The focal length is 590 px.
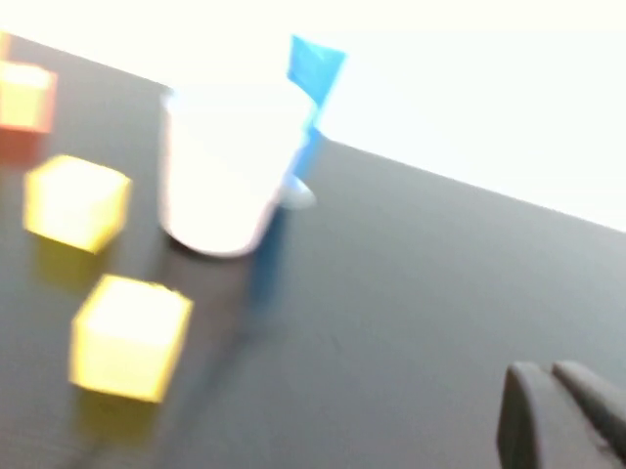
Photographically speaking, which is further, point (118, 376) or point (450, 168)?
point (450, 168)

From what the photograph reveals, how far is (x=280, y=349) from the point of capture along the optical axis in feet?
1.069

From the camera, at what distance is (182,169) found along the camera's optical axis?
0.351 meters

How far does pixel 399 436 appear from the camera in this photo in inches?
11.58

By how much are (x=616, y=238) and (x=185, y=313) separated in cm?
45.1

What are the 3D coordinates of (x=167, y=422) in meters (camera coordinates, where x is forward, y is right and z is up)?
(0.265, -0.061, -0.081)

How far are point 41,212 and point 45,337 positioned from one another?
0.298ft

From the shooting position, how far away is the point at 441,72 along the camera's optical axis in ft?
1.978

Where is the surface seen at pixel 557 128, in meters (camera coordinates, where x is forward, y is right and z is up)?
(0.611, 0.258, 0.116)

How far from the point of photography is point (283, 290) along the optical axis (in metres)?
0.373

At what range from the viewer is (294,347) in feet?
1.083

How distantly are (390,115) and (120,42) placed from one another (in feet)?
0.975

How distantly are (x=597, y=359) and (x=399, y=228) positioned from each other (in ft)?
0.564

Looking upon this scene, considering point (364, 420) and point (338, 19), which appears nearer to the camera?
point (364, 420)

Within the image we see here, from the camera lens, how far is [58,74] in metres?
0.567

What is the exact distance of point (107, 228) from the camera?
366 mm

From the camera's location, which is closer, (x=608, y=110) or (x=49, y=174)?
(x=49, y=174)
